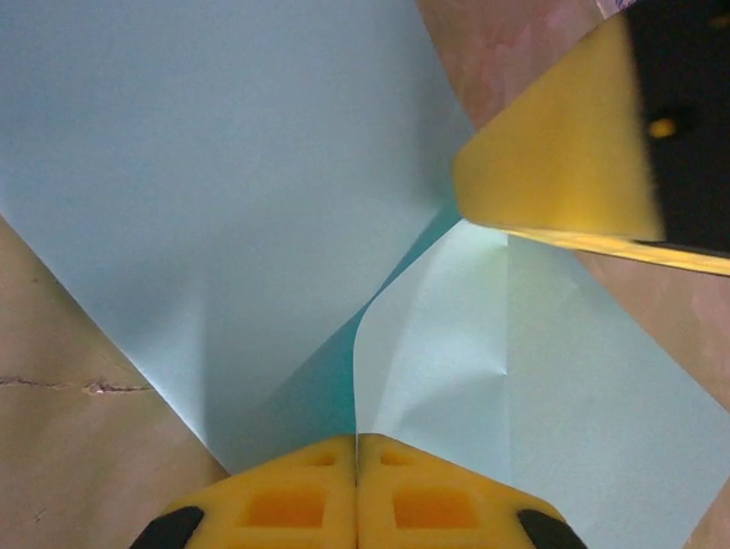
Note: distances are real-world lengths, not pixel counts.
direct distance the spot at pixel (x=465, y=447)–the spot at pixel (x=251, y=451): 5.1 cm
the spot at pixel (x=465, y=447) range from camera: 11.2 cm
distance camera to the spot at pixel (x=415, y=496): 7.1 cm
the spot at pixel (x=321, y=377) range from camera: 9.5 cm
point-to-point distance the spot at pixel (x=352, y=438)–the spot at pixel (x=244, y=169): 5.3 cm
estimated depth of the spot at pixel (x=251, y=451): 8.6 cm
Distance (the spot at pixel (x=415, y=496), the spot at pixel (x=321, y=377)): 3.1 cm
